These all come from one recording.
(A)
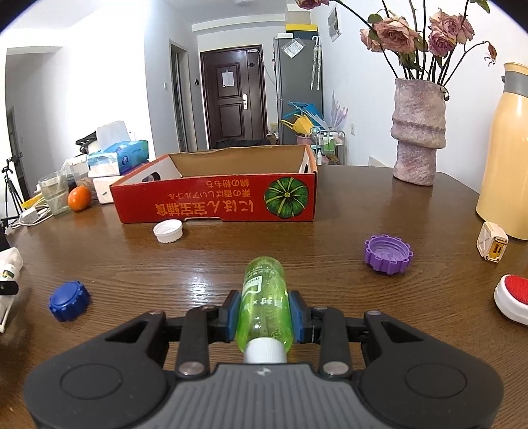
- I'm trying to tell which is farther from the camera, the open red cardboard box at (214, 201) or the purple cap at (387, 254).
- The open red cardboard box.
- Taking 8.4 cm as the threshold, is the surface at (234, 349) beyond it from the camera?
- Yes.
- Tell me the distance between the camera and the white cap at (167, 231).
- 30.9 cm.
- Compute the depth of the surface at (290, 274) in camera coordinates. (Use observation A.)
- 24.6 cm.
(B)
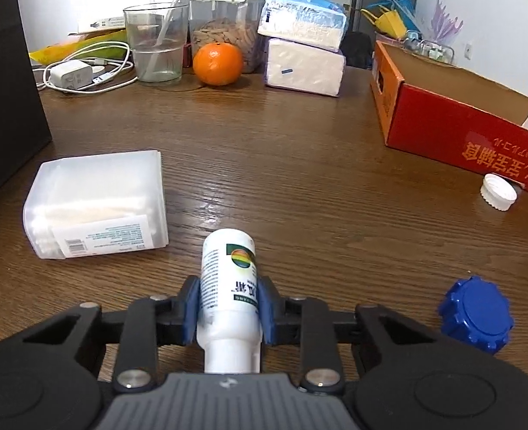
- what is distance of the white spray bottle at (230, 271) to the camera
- 13.9 cm.
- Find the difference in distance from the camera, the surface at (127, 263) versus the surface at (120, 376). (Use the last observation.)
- 12.0 cm.
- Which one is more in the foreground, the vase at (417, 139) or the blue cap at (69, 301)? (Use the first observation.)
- The blue cap.
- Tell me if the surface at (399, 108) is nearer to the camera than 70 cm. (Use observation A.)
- Yes.
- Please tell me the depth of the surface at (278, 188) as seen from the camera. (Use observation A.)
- 31.5 cm.
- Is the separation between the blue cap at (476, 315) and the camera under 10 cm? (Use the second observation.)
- No.
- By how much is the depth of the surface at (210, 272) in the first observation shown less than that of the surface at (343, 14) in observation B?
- 7.1 cm.
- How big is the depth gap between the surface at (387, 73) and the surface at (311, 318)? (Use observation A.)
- 84.4 cm.
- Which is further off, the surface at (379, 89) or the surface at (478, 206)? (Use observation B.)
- The surface at (379, 89).
